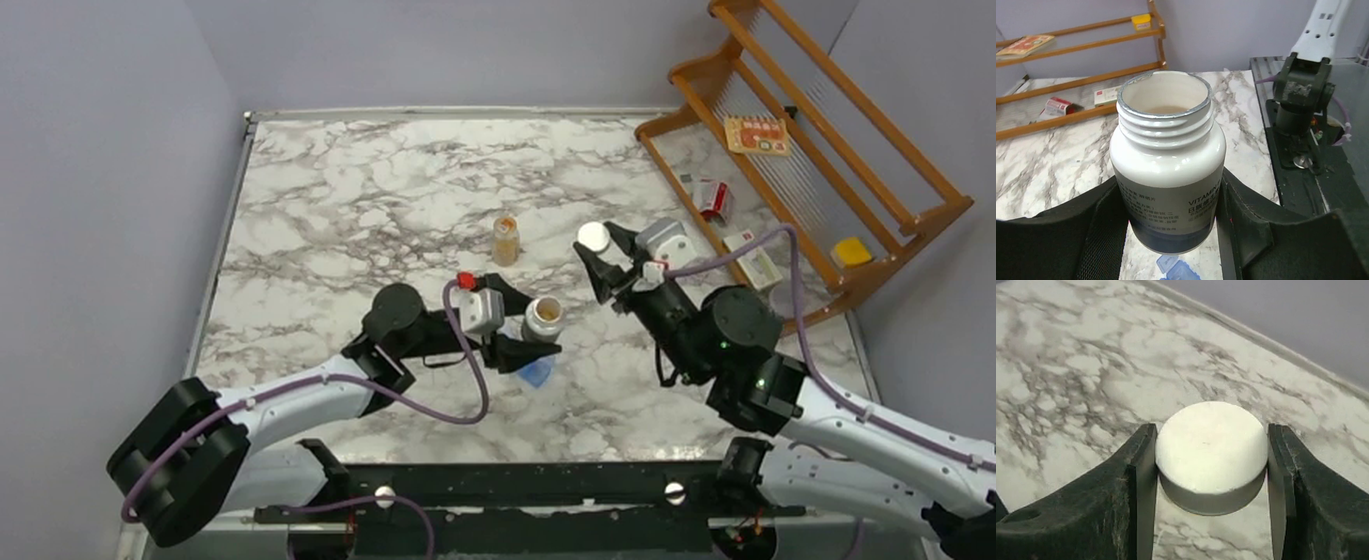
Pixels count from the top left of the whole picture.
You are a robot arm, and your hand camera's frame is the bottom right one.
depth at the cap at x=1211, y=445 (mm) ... 141
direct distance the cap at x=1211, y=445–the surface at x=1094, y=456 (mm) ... 425
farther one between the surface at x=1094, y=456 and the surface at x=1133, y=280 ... surface at x=1133, y=280
